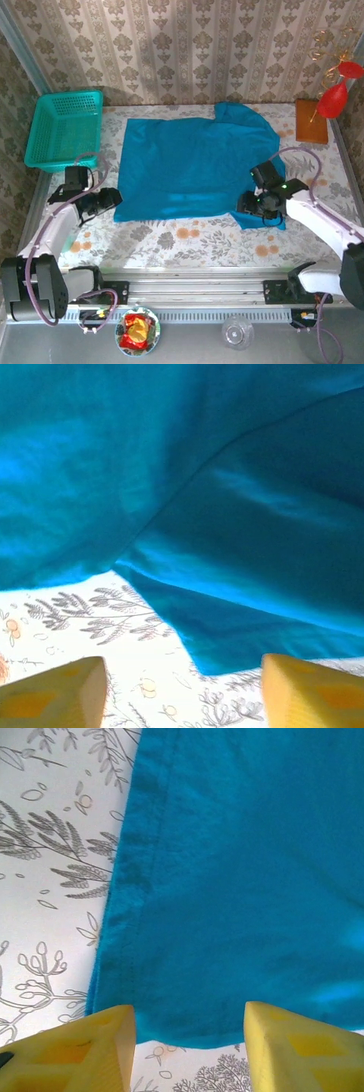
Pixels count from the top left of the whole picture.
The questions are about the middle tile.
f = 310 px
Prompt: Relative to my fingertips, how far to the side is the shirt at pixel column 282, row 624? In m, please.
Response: 0.049 metres right

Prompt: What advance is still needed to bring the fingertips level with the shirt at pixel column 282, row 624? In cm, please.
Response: Roughly 5.3 centimetres

